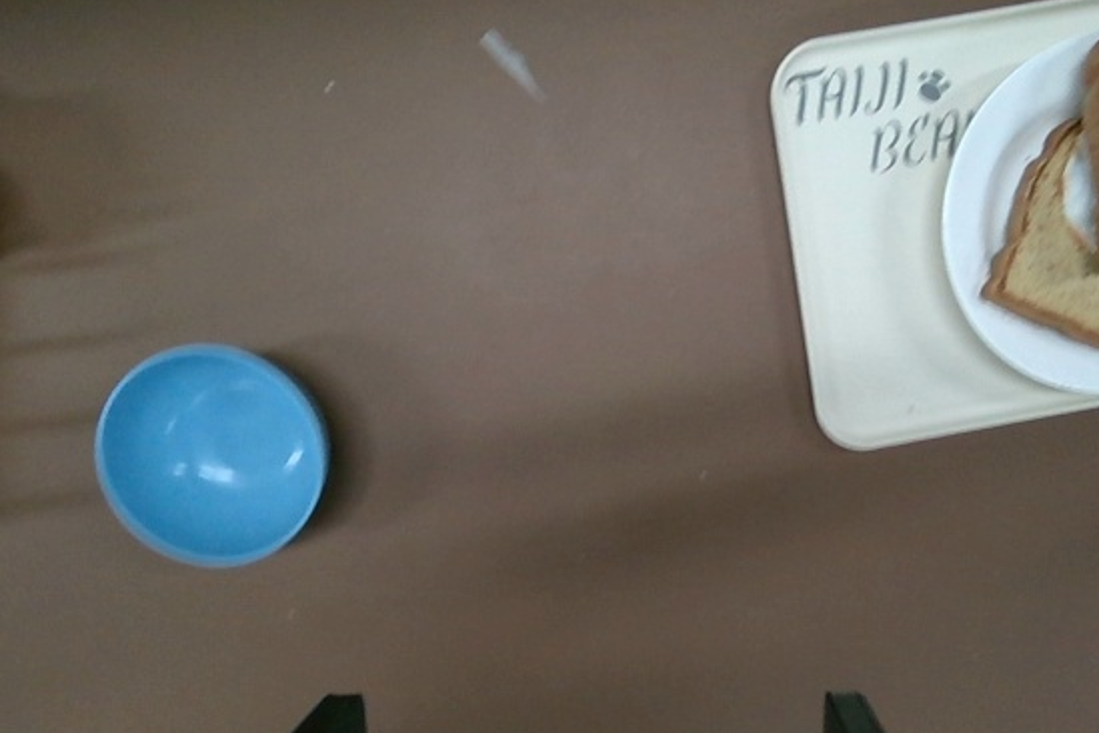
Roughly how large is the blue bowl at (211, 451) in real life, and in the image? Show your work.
True size ≈ 13.7 cm
Edge pixels: (212, 345), (212, 565)
Apparent size = 565 - 345 = 220 px
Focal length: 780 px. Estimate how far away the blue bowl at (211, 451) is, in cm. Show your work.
Distance from the camera = focal length × true size / apparent size = 780 × 13.7 / 220 = 48.6 cm
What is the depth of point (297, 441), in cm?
50.1
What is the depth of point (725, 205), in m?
0.502
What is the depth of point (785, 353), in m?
0.518
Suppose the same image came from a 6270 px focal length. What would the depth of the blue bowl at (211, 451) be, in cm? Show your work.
Distance from the camera = focal length × true size / apparent size = 6270 × 13.7 / 220 = 390.4 cm
